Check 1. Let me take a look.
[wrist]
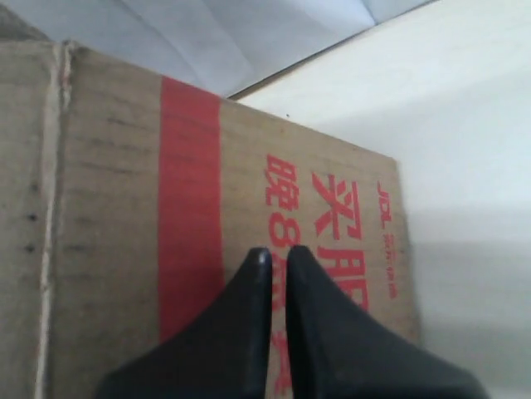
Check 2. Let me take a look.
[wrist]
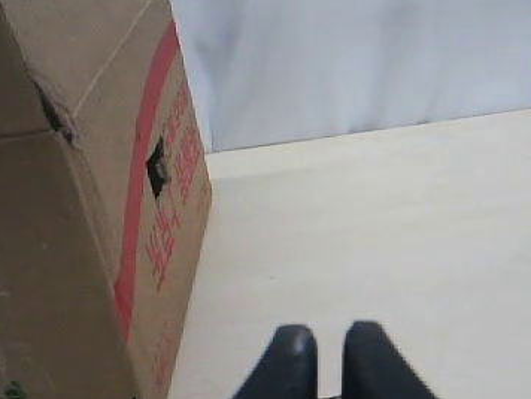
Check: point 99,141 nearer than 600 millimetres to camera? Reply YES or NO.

YES

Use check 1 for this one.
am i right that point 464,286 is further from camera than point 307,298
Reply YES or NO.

YES

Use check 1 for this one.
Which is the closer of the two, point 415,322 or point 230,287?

Point 230,287

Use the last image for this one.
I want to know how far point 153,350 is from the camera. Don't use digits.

Four hundred two millimetres

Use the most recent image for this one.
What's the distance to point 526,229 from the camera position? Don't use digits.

Five hundred twenty-two millimetres

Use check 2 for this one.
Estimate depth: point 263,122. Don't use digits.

Seven hundred five millimetres

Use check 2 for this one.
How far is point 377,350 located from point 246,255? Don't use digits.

Four hundred forty-three millimetres

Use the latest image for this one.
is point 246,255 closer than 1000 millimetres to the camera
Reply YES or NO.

YES

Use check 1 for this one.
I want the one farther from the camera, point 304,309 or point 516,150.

Point 516,150

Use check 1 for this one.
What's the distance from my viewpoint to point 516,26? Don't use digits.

Two hundred sixteen millimetres

